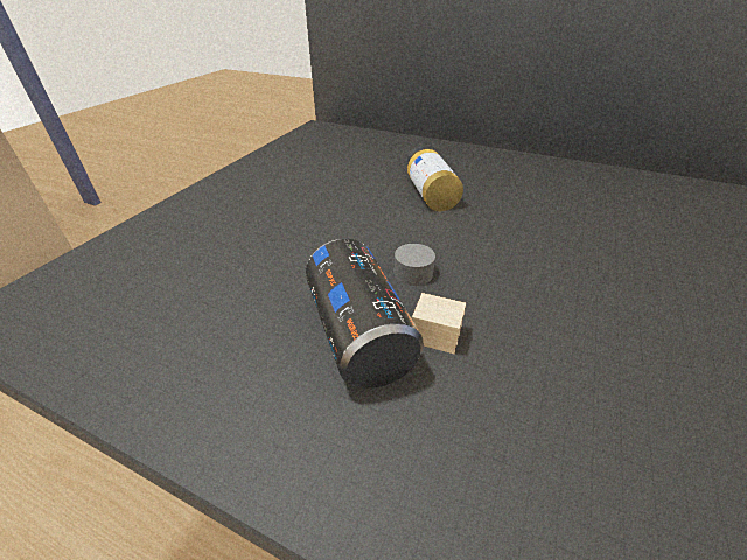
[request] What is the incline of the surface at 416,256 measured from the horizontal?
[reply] about 0 deg
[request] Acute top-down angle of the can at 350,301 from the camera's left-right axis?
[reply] about 70 deg
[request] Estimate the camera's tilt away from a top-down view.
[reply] about 51 deg
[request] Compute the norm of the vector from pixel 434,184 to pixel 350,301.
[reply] about 10.3 inches
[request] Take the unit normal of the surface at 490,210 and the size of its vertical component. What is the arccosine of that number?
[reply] about 0 deg
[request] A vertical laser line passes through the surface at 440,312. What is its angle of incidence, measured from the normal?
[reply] about 0 deg
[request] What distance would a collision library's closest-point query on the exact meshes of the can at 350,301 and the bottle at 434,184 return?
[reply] about 6.5 inches
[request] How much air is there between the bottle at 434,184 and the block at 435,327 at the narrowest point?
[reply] about 7.7 inches
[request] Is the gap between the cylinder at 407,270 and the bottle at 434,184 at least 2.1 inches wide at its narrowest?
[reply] yes
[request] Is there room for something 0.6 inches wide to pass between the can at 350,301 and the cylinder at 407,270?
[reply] yes
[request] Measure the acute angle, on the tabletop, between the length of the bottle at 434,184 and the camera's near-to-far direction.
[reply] about 11 deg
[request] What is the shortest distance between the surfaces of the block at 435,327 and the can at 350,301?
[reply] about 0.2 inches
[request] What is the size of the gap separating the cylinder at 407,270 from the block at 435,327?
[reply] about 1.8 inches
